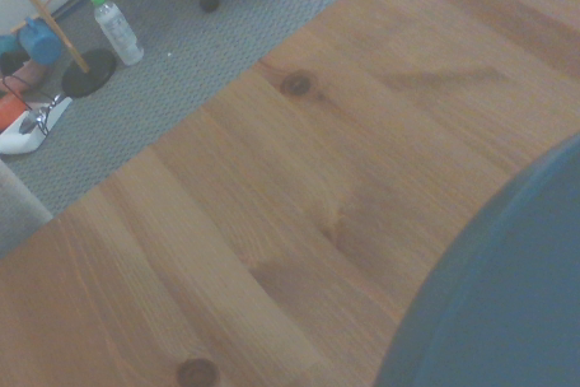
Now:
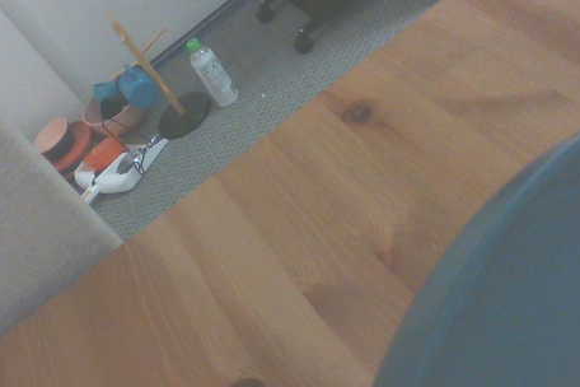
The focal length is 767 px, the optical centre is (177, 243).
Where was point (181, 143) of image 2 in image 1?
[85, 102]
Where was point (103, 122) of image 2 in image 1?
[3, 78]
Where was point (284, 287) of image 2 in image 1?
[229, 263]
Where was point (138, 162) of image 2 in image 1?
[41, 121]
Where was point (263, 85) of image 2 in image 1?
[169, 44]
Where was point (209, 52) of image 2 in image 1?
[114, 8]
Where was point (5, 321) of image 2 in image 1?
out of view
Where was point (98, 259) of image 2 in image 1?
[25, 232]
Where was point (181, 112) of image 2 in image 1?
[85, 70]
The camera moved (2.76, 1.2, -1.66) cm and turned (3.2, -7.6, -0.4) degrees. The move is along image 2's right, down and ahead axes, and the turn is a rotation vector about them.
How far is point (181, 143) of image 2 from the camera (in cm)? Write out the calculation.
Match in image 1: (85, 102)
Lens distortion: small
Without the rotation = (85, 102) rotated by (-3.2, 7.6, 0.4) degrees = (188, 146)
Disparity in x = 188 - 181 = 7 px, too small to triangulate
Estimated depth ≈ 227.7 cm
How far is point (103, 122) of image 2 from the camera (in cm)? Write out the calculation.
Match in image 1: (3, 78)
Lens distortion: small
Without the rotation = (3, 78) rotated by (-3.2, 7.6, 0.4) degrees = (110, 124)
Disparity in x = 110 - 103 = 7 px, too small to triangulate
Estimated depth ≈ 243.9 cm
